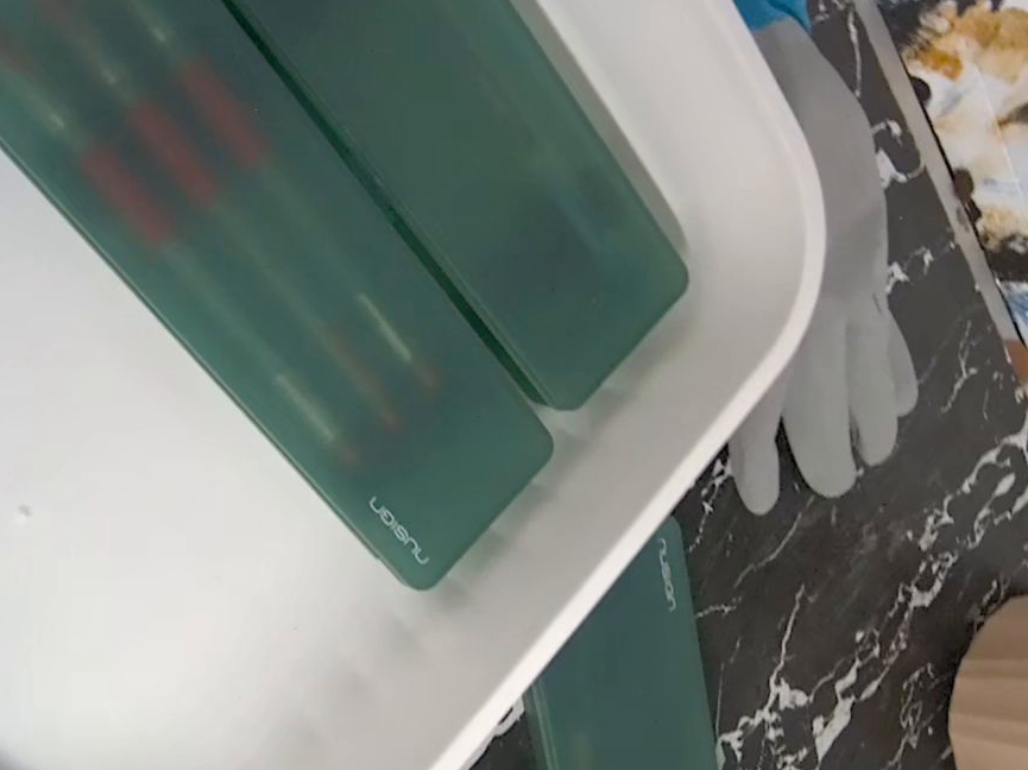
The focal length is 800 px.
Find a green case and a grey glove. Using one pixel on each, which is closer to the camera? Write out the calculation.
Green case: pixel (95, 58), depth ~ 21.2 cm
Grey glove: pixel (840, 399), depth ~ 32.9 cm
Compare the depths: 21.2 < 32.9
Closer to the camera: green case
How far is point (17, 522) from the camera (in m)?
0.242
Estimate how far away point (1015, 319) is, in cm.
41.8
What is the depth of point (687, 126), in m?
0.265
